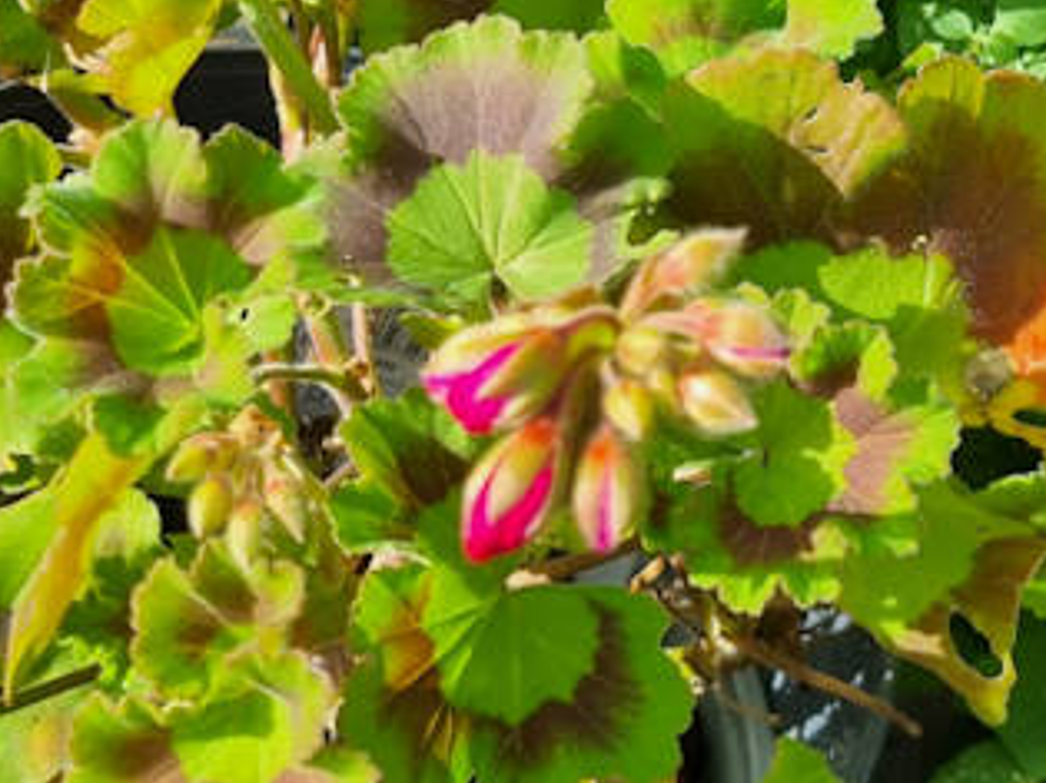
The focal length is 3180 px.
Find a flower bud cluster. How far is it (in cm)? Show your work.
Location: (599, 393)
Edges: (466, 486), (742, 300)
Span in pixels = √((742 − 466)² + (486 − 300)²) = 333 px
Physical span ≈ 6.6 cm
Depth = focal length × physical span ÷ span in pixels = 3180 × 6.6 ÷ 333 = 63.0 cm
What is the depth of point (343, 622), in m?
0.718
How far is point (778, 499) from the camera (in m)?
0.693
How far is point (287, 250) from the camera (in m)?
0.702
